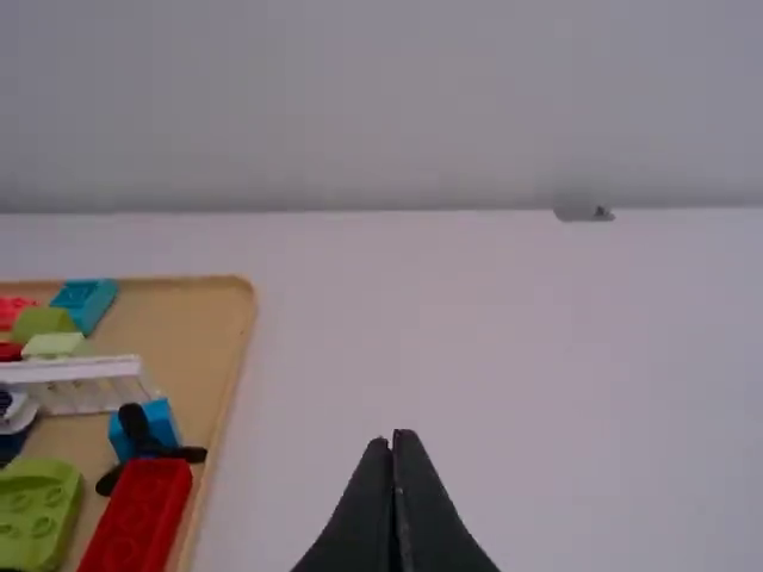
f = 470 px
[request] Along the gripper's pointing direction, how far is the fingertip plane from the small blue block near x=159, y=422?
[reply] 13.2 centimeters
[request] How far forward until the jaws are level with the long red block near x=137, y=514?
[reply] 8.8 centimeters
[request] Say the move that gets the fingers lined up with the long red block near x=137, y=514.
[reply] 12.8 centimeters left / 13.0 centimeters down
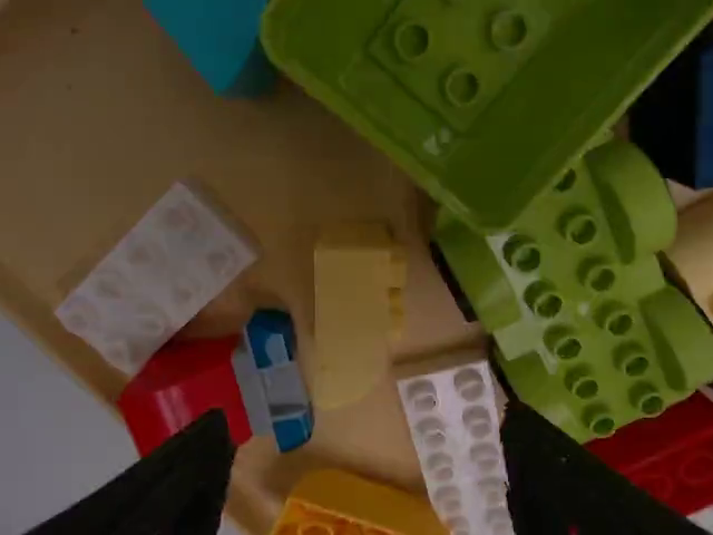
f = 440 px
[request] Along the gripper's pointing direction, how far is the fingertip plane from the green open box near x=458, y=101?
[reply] 4.6 centimeters
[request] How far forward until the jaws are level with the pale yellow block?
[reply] 3.0 centimeters
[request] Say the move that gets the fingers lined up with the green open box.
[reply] 2.3 centimeters right / 6.3 centimeters up
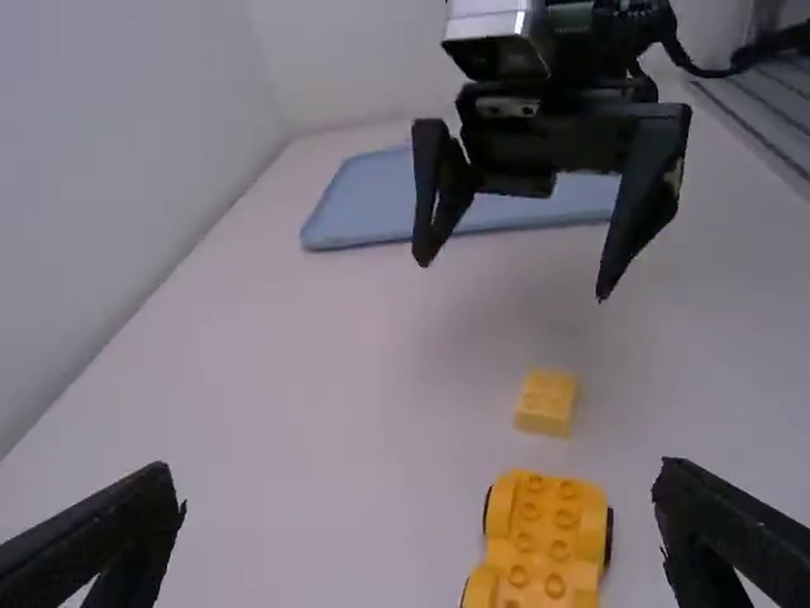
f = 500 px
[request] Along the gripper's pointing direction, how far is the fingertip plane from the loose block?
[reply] 18.2 centimeters
